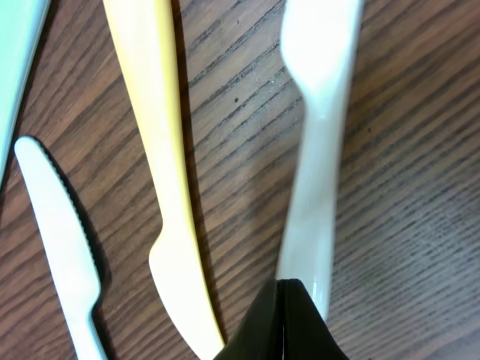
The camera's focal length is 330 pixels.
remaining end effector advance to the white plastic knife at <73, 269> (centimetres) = 3.8
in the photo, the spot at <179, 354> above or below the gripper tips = below
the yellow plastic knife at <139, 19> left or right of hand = left
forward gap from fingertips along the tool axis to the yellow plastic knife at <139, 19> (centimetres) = 4.2
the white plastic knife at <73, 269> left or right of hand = left
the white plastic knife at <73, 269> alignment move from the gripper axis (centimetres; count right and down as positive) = (-8.9, 2.3)
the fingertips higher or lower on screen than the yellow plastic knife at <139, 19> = lower
